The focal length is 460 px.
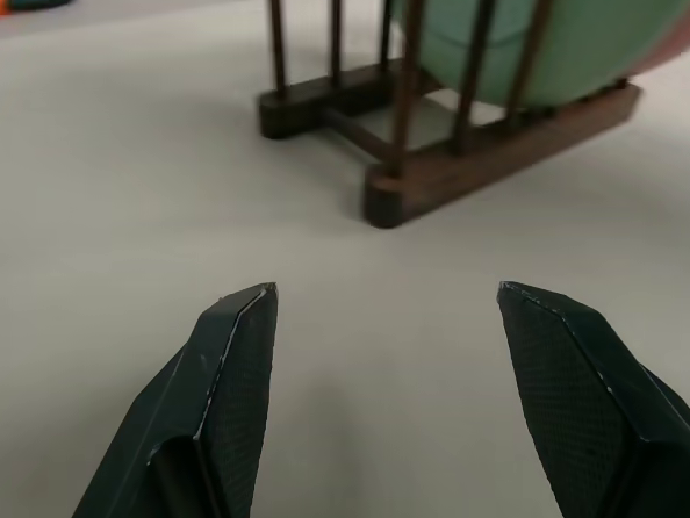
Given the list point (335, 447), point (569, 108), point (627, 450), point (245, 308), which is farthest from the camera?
point (569, 108)

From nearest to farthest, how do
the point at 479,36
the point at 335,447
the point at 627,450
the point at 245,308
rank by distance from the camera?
the point at 627,450 → the point at 245,308 → the point at 335,447 → the point at 479,36

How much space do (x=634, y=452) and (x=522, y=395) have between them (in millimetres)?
35

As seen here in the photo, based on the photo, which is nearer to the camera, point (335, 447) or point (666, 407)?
point (666, 407)

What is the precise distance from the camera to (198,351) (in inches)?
2.75

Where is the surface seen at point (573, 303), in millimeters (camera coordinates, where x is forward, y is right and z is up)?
(81, 41, -8)

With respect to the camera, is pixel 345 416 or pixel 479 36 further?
pixel 479 36

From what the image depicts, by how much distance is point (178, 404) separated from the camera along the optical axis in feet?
0.20

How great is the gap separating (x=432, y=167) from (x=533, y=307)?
0.13 m

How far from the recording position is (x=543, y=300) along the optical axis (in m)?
0.09

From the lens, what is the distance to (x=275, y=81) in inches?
9.49

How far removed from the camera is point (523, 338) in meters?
0.09

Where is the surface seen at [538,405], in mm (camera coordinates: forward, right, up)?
(85, 36, -28)

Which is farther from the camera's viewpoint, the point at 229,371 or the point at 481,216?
the point at 481,216

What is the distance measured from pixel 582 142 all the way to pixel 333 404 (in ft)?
0.76

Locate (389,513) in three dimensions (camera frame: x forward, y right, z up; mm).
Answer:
(99, 10, -56)

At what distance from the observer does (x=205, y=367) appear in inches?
2.62

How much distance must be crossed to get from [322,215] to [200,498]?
15.2cm

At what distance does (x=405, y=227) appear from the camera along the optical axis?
20.1 centimetres

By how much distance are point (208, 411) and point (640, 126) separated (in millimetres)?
321

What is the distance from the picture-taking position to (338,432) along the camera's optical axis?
4.49 inches

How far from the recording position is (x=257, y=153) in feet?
0.79

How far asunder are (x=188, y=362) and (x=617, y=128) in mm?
304
